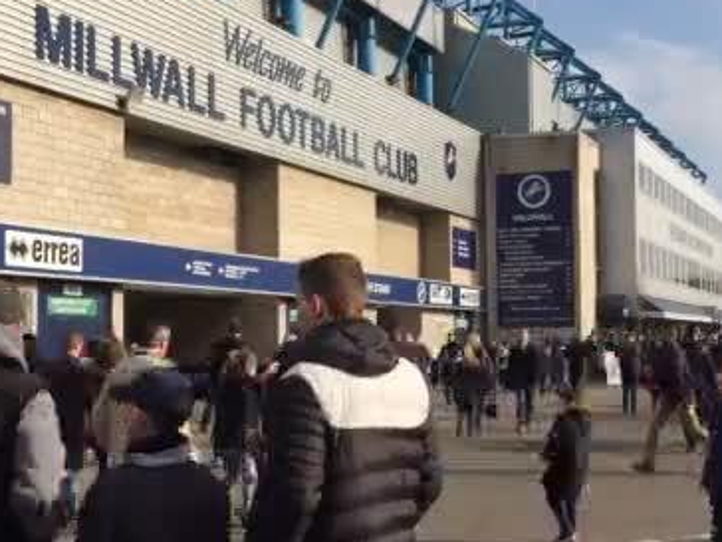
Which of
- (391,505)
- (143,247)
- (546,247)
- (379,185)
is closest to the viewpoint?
(391,505)

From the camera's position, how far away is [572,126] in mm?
61539

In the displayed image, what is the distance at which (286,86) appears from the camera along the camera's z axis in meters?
32.2

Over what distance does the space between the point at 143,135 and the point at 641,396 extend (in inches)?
620

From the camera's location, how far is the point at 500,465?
15881 mm

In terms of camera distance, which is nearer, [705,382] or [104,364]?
[104,364]

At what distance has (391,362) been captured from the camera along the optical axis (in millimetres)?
3490

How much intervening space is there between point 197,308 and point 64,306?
34.7 feet

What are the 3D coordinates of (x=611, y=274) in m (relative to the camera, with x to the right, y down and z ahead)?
(11.59, 0.18, 55.15)

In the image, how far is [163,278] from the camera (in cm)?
2513

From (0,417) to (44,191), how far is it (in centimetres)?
1941

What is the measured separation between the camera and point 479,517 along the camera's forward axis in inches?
446

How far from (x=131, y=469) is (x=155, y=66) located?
77.6ft

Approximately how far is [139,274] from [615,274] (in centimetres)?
3485

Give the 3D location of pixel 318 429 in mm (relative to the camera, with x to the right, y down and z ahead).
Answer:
(-115, 430, 3255)

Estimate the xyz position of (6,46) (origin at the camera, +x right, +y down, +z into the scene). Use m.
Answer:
(-6.15, -3.89, 21.13)

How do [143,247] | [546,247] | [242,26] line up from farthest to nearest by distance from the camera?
[546,247]
[242,26]
[143,247]

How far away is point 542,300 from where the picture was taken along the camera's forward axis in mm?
44604

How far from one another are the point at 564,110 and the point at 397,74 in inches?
721

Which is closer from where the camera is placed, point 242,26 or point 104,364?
point 104,364

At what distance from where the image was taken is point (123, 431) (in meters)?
3.41

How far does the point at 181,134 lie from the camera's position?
28.2 m

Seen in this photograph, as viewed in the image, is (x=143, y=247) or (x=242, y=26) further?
(x=242, y=26)
